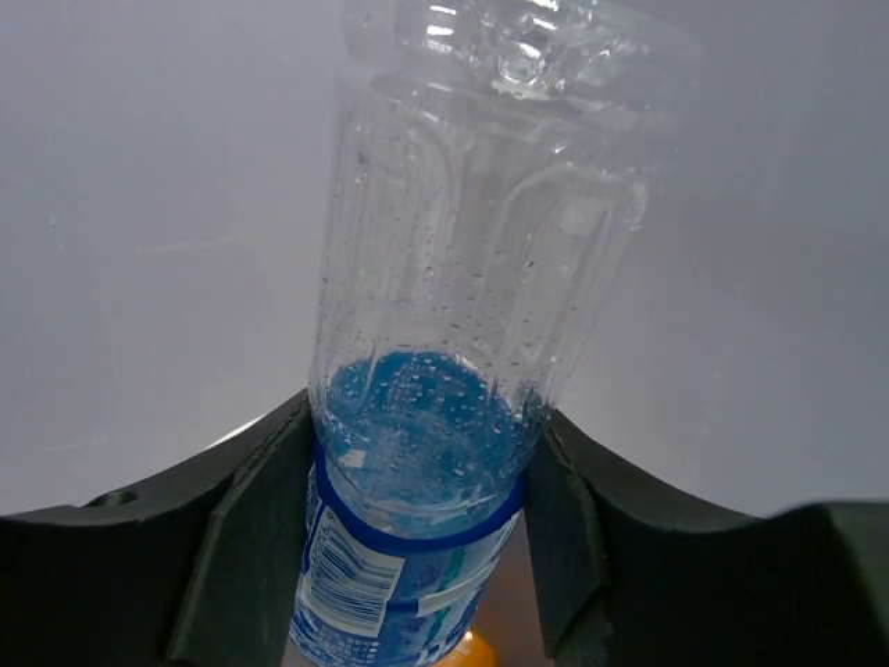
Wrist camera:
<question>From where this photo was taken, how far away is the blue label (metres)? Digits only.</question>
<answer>0.121</answer>
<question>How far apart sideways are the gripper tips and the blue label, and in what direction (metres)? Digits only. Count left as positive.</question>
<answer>0.005</answer>
